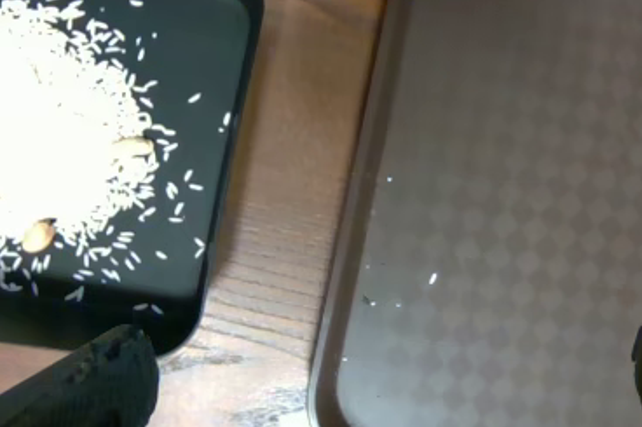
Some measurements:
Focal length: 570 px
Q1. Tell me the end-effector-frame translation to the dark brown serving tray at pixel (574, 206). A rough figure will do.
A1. 0.10 meters to the right, 0.09 meters down, 0.20 meters forward

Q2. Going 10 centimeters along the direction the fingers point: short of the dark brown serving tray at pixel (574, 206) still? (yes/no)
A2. Yes

